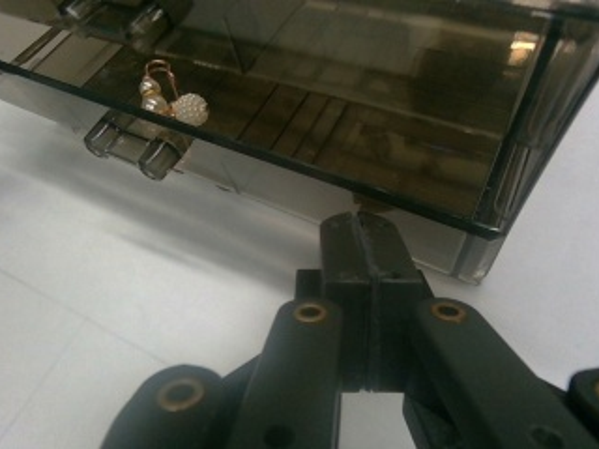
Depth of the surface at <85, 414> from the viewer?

That's 152 millimeters.

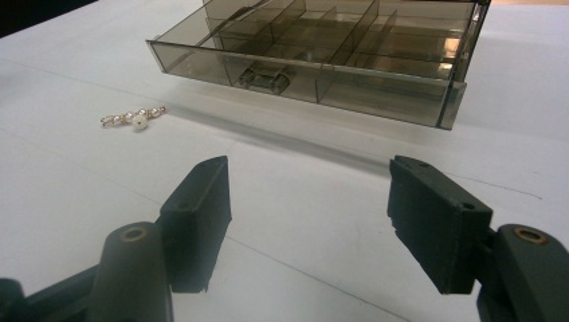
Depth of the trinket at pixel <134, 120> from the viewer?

That's 249 millimeters.

